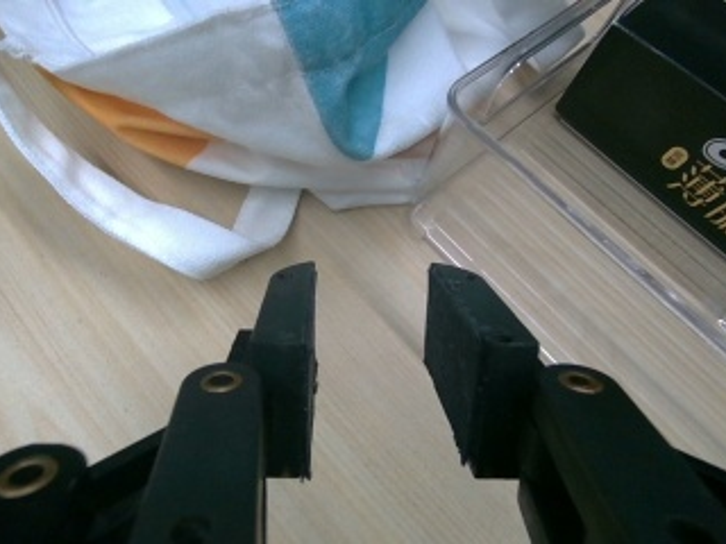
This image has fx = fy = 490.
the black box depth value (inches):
8
